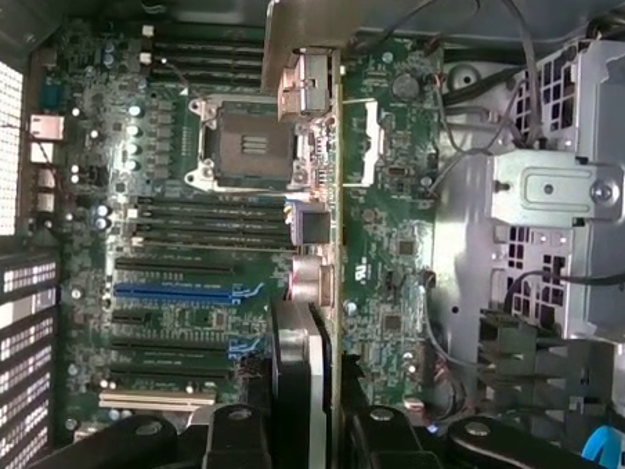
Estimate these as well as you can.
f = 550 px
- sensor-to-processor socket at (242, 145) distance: 41 cm
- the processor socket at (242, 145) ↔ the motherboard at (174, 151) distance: 5 cm
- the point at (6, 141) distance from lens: 34 cm
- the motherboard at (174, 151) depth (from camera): 41 cm
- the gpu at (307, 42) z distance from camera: 13 cm
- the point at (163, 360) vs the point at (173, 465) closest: the point at (173, 465)
